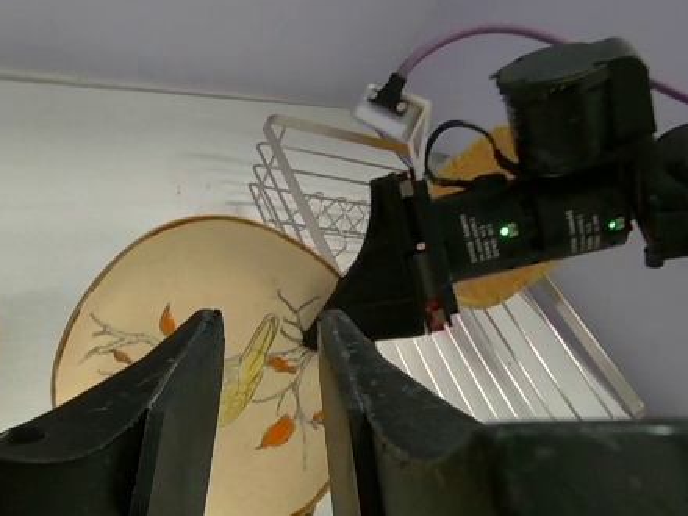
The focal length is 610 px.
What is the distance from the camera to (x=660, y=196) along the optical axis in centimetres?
34.9

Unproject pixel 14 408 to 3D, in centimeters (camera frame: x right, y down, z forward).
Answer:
(-22.7, 10.4, 40.3)

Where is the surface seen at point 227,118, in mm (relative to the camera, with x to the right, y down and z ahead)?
(-162, -194, 835)

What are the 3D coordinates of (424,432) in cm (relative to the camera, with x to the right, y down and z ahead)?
(1.0, 2.1, 7.5)

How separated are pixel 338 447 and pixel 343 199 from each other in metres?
0.723

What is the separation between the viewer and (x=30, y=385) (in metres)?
0.420

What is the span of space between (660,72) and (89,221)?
2.314 feet

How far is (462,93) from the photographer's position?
3.250 ft

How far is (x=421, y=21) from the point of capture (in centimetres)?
101.6

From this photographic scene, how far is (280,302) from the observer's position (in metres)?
0.402

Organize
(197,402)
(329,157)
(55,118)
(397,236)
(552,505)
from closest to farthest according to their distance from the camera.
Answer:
1. (552,505)
2. (197,402)
3. (397,236)
4. (55,118)
5. (329,157)

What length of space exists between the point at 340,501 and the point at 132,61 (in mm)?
766

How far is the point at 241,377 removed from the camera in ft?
1.270

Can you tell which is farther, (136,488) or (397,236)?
(397,236)

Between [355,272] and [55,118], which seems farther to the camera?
[55,118]

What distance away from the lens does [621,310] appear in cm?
85.9

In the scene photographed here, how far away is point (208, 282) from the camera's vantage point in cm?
38.8

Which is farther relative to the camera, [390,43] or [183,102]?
[390,43]

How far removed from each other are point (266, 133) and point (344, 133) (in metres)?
0.143

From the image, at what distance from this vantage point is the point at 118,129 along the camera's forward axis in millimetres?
691

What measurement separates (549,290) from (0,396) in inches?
29.48

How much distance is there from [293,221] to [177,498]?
0.632 metres

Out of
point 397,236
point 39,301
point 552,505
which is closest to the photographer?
point 552,505
